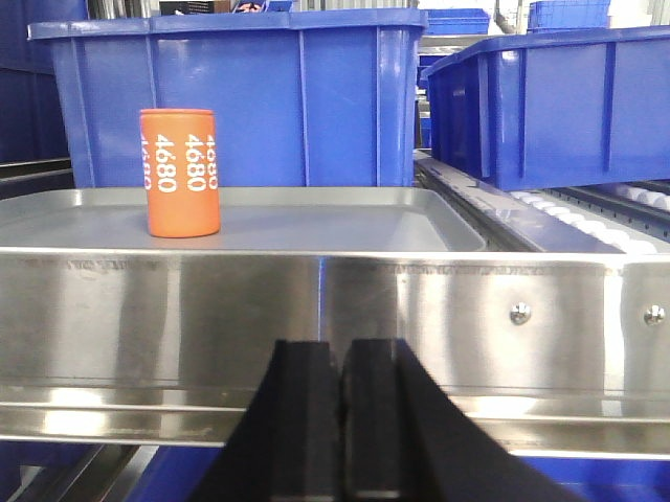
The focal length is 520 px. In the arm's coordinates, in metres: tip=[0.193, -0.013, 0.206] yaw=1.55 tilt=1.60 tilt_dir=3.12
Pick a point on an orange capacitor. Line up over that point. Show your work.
Orange capacitor: pixel (179, 173)
Spot straight below the gripper: (335, 362)
Offset right in the image ≈ -0.097 m
Offset up in the image ≈ 0.218 m
Image right, in the arm's axes = (cos(yaw), sin(yaw)) = (cos(1.55), sin(1.55)) = (0.021, 1.000)
Image up, in the arm's axes = (-sin(yaw), cos(yaw)) = (-1.000, 0.021)
Move = offset right × image right + offset up × image up = -0.097 × (0.021, 1.000) + 0.218 × (-1.000, 0.021) = (-0.220, -0.092) m
Goal = tip + move = (0.193, -0.013) + (-0.220, -0.092) = (-0.027, -0.105) m
Length of the move = √((-0.220)² + (-0.092)²) = 0.238 m
Already lined up (within 0.02 m)? 0.238 ≥ 0.02, so no
